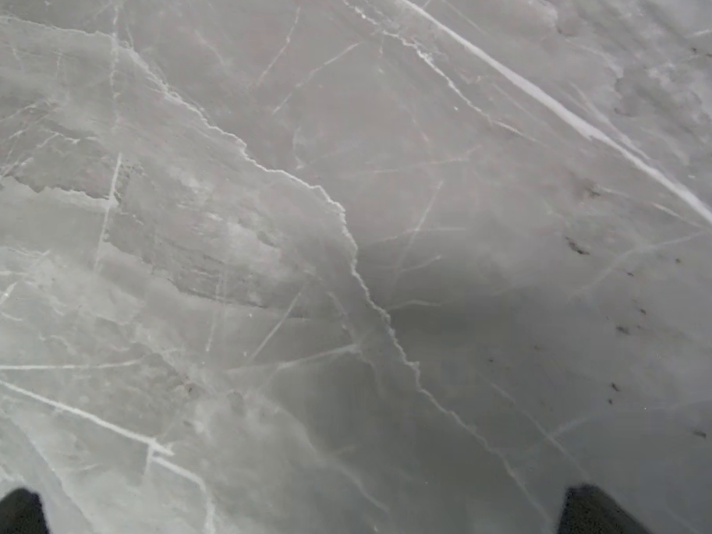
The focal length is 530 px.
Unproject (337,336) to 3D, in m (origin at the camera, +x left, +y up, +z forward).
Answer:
(0.007, -0.022, 0.190)

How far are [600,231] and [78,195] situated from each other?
0.678 feet

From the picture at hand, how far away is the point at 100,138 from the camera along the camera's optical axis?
221mm

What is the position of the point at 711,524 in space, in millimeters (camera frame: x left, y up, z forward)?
(-100, -68, 170)

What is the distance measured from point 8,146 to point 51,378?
0.107 metres

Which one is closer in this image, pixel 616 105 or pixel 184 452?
pixel 184 452

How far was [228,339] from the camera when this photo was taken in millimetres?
192

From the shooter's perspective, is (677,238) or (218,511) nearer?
(218,511)

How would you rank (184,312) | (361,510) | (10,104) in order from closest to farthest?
(361,510)
(184,312)
(10,104)

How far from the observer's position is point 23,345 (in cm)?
19.4

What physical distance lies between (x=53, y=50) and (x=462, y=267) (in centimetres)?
21.7

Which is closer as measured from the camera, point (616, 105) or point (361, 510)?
point (361, 510)

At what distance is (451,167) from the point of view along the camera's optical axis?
208mm

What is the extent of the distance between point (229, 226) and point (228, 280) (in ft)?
0.069

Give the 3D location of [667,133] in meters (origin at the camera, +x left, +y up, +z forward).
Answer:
(-0.116, 0.048, 0.208)

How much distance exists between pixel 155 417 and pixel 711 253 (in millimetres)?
198

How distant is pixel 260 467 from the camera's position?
0.179 meters

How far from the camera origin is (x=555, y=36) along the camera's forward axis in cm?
22.4

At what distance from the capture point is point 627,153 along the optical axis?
20.6 cm

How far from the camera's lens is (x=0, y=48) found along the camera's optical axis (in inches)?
9.45

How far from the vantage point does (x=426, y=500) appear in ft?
0.571

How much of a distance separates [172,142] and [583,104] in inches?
6.65

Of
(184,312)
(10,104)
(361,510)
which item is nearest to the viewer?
(361,510)
